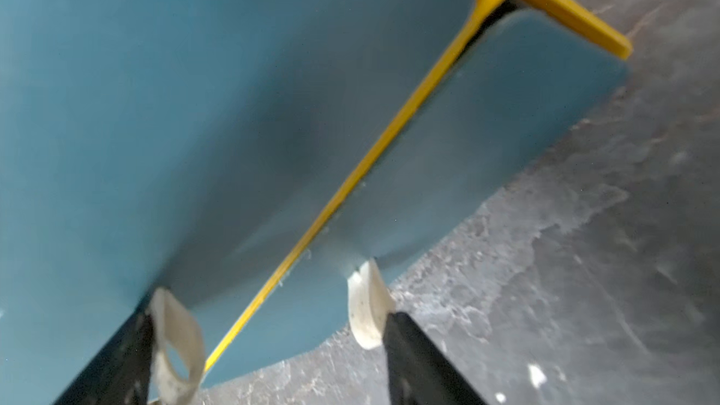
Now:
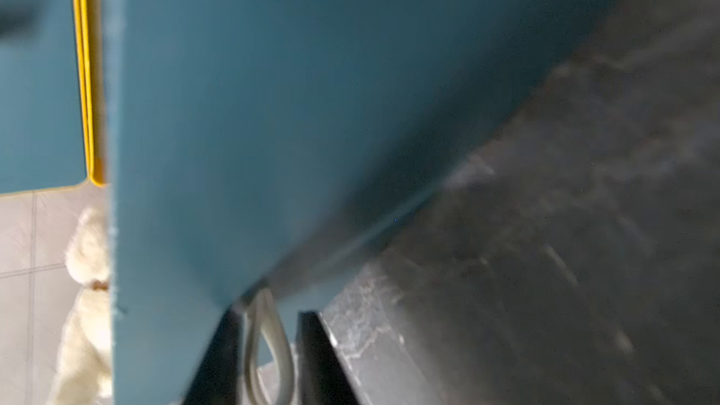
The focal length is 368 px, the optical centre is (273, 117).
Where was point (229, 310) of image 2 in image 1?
moved
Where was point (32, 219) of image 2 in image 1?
out of view
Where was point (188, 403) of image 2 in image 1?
on the gripper
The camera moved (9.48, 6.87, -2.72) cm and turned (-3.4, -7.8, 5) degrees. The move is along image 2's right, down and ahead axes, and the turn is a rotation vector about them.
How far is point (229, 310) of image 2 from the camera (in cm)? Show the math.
In image 1: it moved, so can't triangulate
Estimated depth ≈ 9.3 cm
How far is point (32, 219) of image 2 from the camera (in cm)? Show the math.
In image 1: out of view, so can't triangulate
Estimated depth ≈ 56.4 cm
